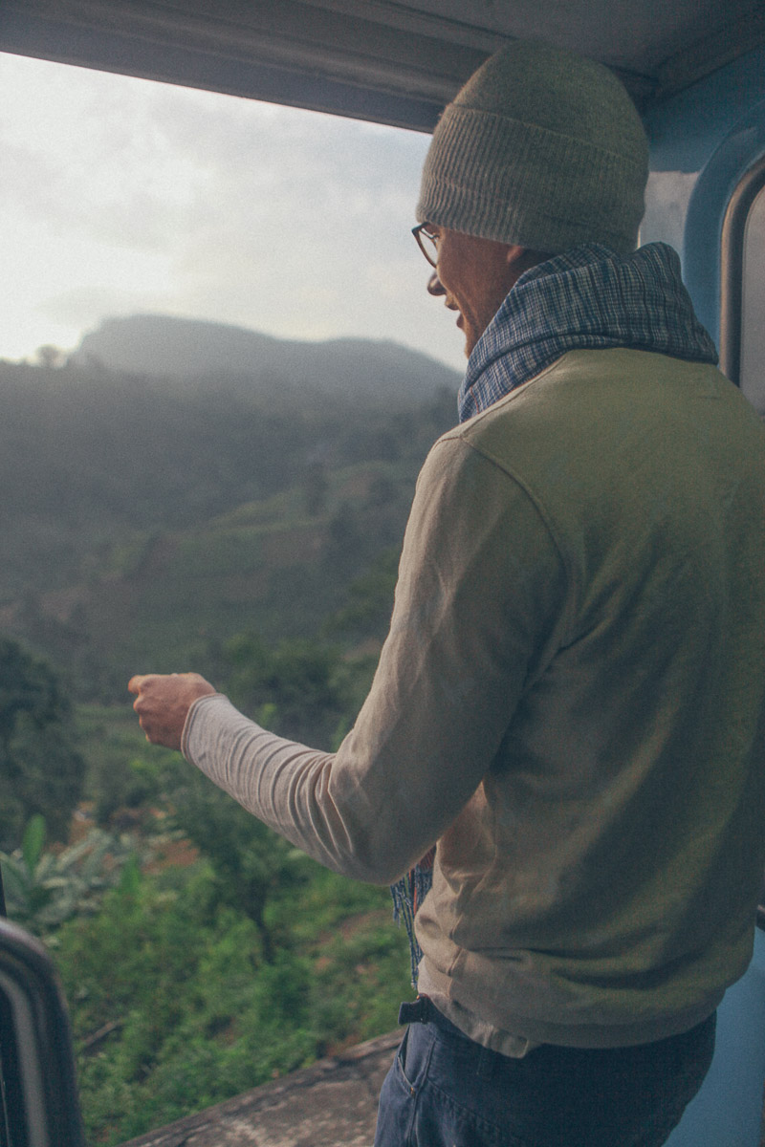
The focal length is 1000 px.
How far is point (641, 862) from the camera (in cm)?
91.8
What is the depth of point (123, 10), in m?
1.254
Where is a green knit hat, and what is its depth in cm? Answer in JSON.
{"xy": [538, 155], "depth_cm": 100.4}
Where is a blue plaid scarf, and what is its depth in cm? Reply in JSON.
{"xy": [546, 335], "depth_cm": 94.4}
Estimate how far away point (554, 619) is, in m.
0.868
